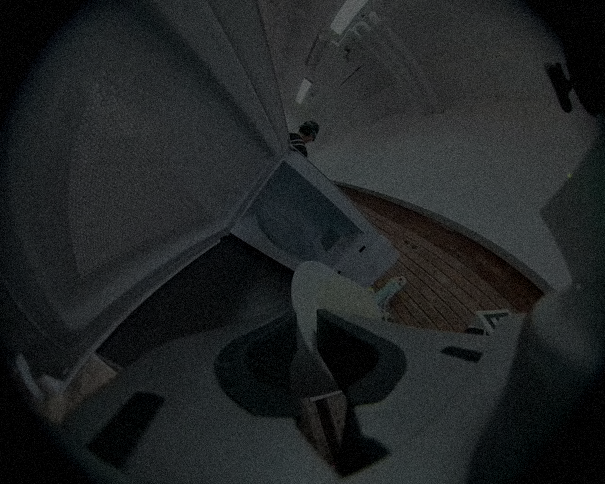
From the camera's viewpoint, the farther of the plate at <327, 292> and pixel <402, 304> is pixel <402, 304>.
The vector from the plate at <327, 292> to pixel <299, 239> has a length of 396 mm.
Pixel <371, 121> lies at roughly 2266 mm from the camera.
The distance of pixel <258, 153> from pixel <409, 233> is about 1119 mm.
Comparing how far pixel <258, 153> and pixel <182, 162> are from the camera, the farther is pixel <258, 153>.
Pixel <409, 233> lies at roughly 907 mm from the camera.
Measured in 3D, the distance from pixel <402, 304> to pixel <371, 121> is 3316 mm.
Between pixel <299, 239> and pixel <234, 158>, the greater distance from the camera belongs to pixel <299, 239>.
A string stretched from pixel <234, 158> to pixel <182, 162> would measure 72 mm.
